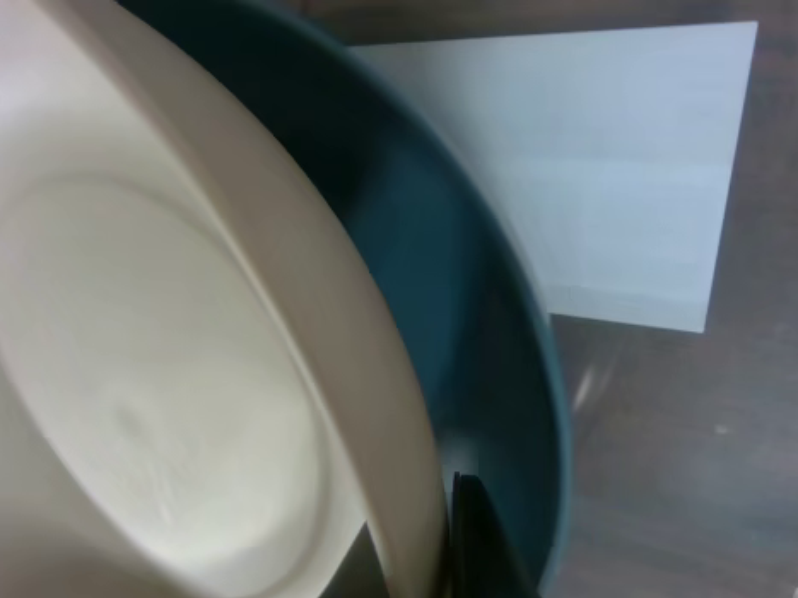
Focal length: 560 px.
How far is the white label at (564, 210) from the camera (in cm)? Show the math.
Real size ≈ 7.2 cm
Endpoints: (554, 35), (571, 315)
Apparent size = √((571 - 554)² + (315 - 35)²) = 281 px
Depth = focal length × real size / apparent size = 560 × 7.2 / 281 = 14.3 cm
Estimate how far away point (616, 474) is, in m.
0.169
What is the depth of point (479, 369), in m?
0.172
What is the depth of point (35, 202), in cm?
13.0
